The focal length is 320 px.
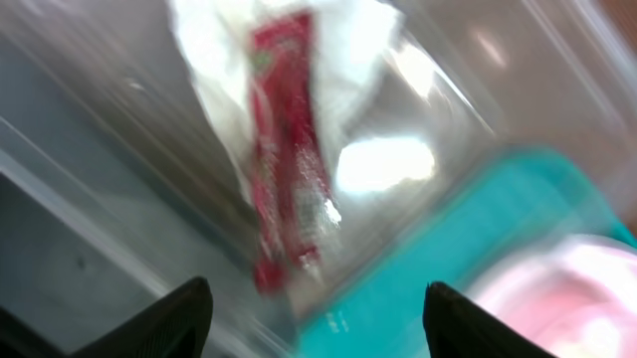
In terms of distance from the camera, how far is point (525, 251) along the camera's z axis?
0.245m

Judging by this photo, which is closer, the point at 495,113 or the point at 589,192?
the point at 495,113

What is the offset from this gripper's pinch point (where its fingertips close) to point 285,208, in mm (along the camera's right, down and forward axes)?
(-18, -18, 86)

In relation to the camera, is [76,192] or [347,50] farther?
[76,192]

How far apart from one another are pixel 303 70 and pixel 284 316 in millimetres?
178

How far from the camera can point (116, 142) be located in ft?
0.693

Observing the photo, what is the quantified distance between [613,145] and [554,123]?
0.173ft

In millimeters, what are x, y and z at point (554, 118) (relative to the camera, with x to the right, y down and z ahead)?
(170, -44, 231)

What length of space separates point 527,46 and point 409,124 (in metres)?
0.098

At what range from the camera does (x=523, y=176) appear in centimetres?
23.3

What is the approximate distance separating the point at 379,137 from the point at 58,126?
0.692ft

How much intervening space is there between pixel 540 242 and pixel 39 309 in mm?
372

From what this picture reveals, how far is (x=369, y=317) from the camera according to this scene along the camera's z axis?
249 millimetres

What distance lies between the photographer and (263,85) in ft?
0.547

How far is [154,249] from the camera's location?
227 mm

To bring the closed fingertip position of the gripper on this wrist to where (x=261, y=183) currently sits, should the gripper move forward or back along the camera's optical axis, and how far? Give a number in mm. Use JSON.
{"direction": "forward", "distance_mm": 75}

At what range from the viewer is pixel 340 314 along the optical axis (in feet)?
0.804

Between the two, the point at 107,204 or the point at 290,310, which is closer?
the point at 107,204

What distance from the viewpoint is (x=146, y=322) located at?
0.065 meters

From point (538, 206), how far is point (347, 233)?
14.4cm

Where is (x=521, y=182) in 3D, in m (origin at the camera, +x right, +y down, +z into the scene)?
(0.147, 0.002, 0.234)

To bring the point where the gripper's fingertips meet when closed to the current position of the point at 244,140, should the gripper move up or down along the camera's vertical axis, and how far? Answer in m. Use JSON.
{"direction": "up", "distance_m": 0.057}

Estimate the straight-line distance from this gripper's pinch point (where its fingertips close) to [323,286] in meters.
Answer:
0.150

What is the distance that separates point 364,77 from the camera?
20.1 centimetres

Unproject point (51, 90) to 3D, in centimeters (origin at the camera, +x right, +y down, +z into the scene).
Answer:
(-17.0, -5.7, 20.3)

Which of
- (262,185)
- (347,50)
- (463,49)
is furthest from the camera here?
(463,49)

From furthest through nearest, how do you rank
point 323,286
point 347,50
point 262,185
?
point 323,286
point 347,50
point 262,185
